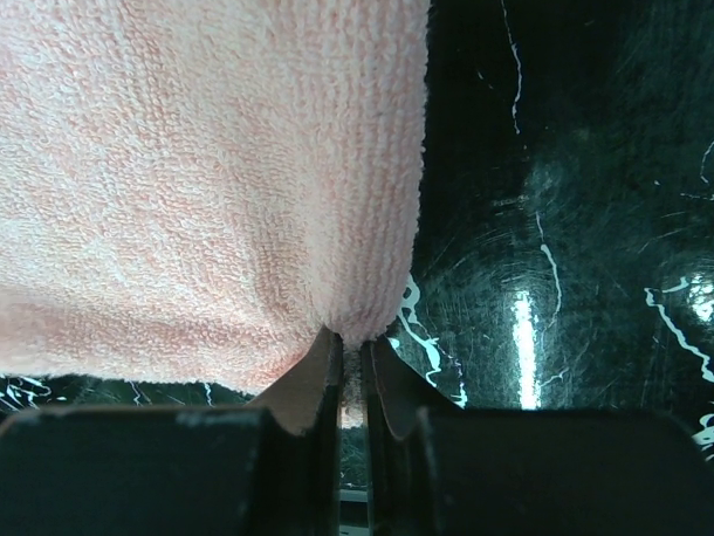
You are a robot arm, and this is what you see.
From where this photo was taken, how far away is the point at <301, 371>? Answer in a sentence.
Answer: The depth is 3.9 inches.
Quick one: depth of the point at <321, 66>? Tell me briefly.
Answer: About 3.6 inches.
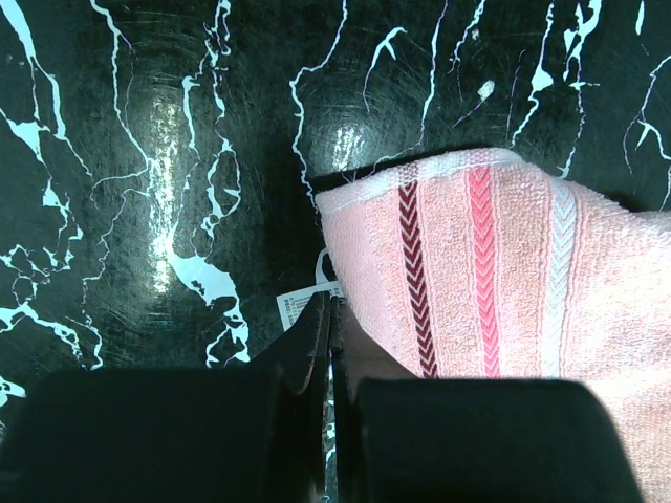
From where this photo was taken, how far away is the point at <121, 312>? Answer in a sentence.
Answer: The depth is 6.0 inches.
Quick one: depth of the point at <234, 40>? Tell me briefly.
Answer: About 4.9 inches.
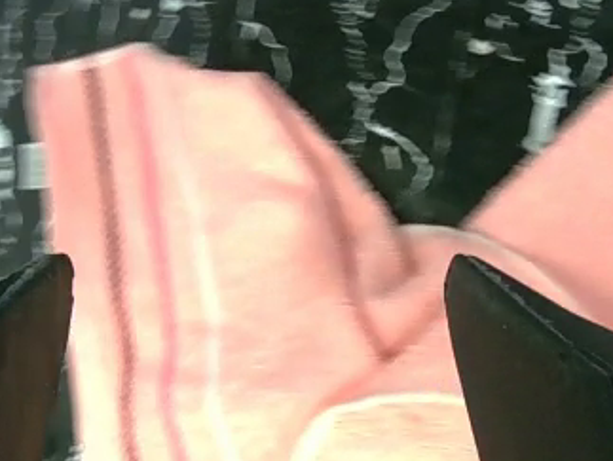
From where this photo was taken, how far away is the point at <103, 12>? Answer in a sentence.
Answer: The depth is 16.4 inches.
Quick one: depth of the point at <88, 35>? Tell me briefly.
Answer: About 16.5 inches.
